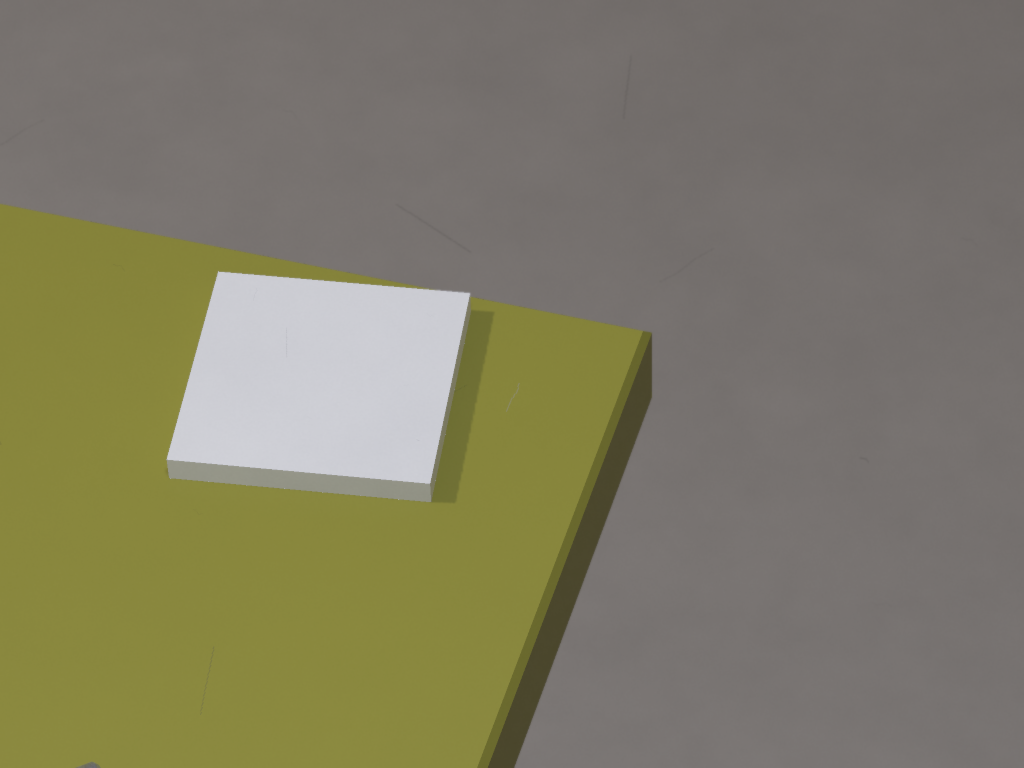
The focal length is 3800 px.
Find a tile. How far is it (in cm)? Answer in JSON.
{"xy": [321, 387], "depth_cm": 100.1}
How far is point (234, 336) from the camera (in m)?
1.015
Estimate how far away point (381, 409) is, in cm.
99.6
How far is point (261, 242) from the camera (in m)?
1.955
